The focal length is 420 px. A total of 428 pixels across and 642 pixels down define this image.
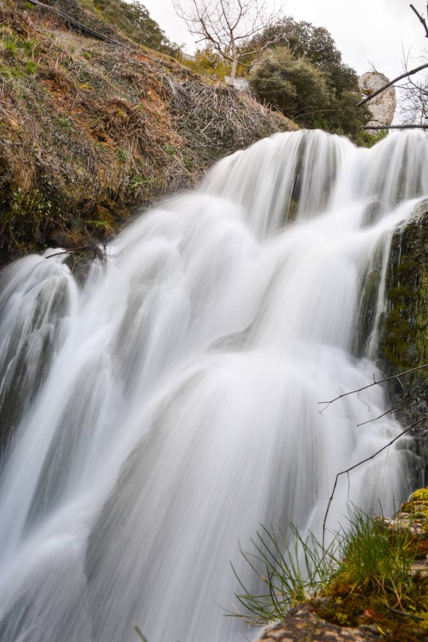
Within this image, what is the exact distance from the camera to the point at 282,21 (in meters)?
17.1

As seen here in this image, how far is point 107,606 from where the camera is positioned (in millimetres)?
2830

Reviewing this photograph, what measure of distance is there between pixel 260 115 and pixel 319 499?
1072cm

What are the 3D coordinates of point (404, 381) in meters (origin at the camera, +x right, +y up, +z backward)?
(1.76, -0.56, -3.90)

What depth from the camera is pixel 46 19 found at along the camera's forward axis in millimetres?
11750

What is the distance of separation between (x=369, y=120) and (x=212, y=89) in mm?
8095

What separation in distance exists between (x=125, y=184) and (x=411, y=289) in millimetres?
5427

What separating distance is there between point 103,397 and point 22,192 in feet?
10.5

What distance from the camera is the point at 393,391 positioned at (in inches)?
157

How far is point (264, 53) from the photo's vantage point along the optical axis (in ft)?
52.0

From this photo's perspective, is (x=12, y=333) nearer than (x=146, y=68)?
Yes

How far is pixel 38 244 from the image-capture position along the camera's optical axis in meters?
6.10

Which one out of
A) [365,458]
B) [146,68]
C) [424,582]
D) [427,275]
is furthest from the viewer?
[146,68]

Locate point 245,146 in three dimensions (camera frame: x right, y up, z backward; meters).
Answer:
(0.77, 4.27, -10.34)

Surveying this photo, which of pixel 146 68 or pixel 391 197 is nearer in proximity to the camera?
pixel 391 197

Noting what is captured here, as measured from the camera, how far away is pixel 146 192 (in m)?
8.03

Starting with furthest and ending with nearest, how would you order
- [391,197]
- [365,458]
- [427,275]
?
[391,197], [427,275], [365,458]

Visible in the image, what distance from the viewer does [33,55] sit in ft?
27.0

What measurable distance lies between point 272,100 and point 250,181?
21.7 ft

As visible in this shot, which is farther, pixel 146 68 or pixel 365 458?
pixel 146 68

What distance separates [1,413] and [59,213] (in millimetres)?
3152

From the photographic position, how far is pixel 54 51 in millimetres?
8766

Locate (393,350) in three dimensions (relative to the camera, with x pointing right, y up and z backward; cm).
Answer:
(176, -29, -414)
